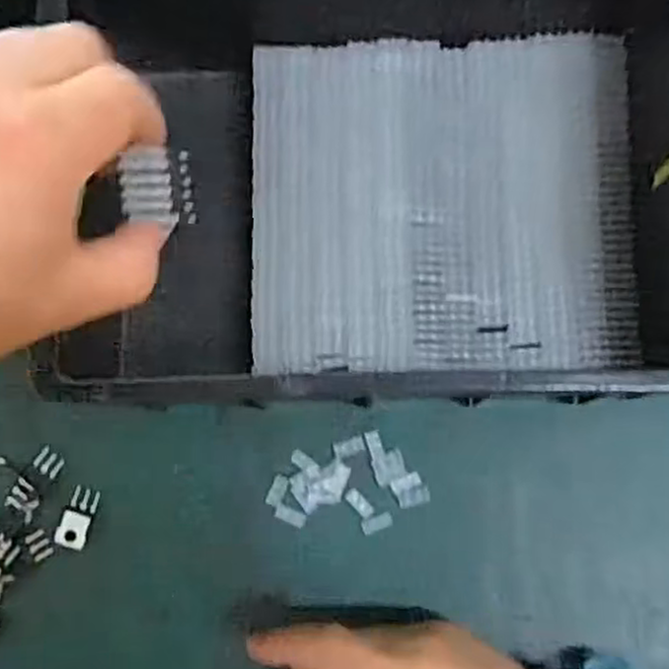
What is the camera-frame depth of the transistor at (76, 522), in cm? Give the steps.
Edge pixels: (88, 487), (66, 550)
Physical span across the line of sight ≈ 3.4 cm
Apparent span = √((88 − 66)² + (550 − 487)²) = 67 px
Focal length ≈ 750 px
Distance from the camera = focal length × physical span ÷ apparent span = 750 × 3.4 ÷ 67 = 38.1 cm
